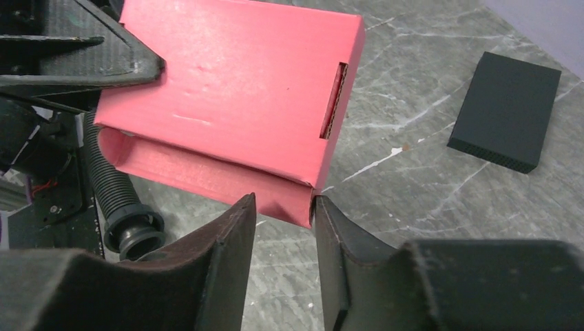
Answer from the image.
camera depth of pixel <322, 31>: 5.3 inches
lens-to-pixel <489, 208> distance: 14.3 inches
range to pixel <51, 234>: 16.6 inches
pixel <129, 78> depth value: 5.9 inches
